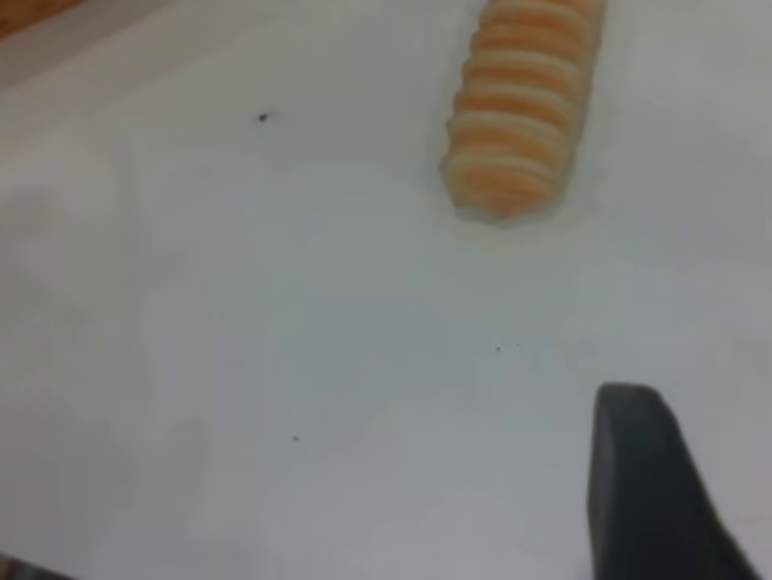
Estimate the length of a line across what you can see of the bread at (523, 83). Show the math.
Physical size ~ 6.1 cm
Edges: (465, 68), (586, 99)
Size in pixels = sqrt((586 - 465)**2 + (99 - 68)**2) = 125 px
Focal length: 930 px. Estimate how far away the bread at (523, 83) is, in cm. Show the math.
Distance = focal length * physical size / size in pixels = 930 * 6.1 / 125 = 45.4 cm
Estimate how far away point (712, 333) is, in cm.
43.9
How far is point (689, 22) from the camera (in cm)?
50.3
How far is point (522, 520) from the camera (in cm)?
41.6
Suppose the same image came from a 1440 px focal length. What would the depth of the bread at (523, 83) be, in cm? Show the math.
Distance = focal length * physical size / size in pixels = 1440 * 6.1 / 125 = 70.3 cm
